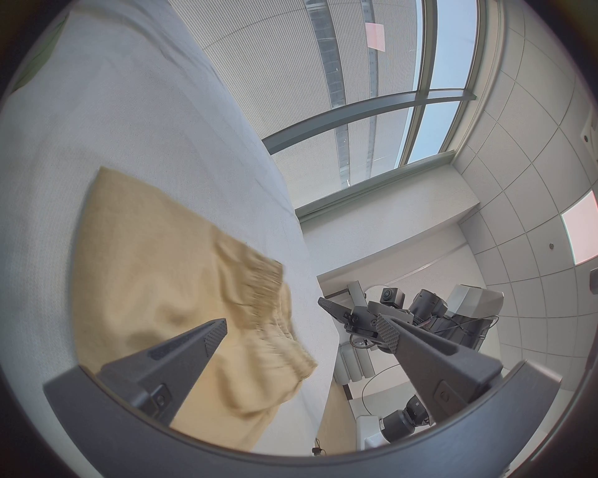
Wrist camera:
Can you tell how far the spot at 386,126 is from the camera? [m] Answer in JSON.

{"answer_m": 1.32}

Say whether the spot at 285,190 is located less than 0.79 meters from the camera that shot this. Answer in JSON.

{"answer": false}

what is distance between the spot at 386,126 and the spot at 199,162
[m] Answer in JSON.

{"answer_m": 1.84}

Not the pixel distance, the real one: how far is the spot at 285,190 from the spot at 247,99? [m] Answer in JSON.

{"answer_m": 0.73}

So which is further, the spot at 247,99 or the spot at 199,162? Answer in JSON.

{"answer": "spot at 247,99"}

hey which is further back, the spot at 425,278 or the spot at 375,132
Answer in JSON.

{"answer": "spot at 425,278"}

Say the depth of the spot at 329,364. [m] Answer in JSON.

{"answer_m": 0.53}

